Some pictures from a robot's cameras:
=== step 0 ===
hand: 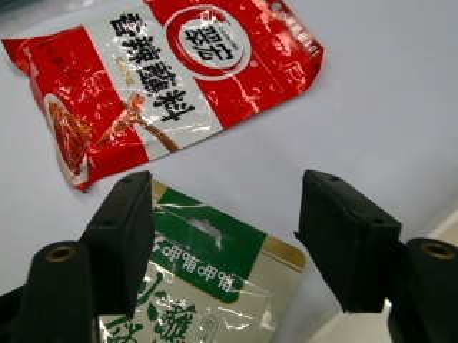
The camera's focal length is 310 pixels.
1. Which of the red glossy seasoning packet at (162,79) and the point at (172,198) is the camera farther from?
red glossy seasoning packet at (162,79)
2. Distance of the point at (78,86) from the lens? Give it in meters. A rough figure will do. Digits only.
0.22
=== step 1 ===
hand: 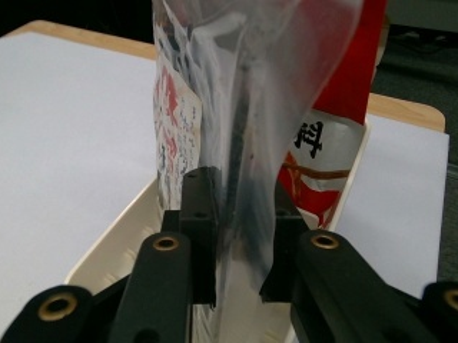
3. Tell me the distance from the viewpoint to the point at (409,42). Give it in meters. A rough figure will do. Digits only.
1.89
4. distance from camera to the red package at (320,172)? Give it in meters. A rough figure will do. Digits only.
0.21
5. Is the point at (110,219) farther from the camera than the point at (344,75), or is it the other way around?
point at (110,219)
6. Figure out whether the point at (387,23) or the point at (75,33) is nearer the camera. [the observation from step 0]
point at (75,33)
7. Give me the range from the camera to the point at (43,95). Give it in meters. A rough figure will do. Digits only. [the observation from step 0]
0.22
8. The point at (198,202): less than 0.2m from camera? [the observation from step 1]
yes
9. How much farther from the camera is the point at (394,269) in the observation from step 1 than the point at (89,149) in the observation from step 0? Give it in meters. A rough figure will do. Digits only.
0.06
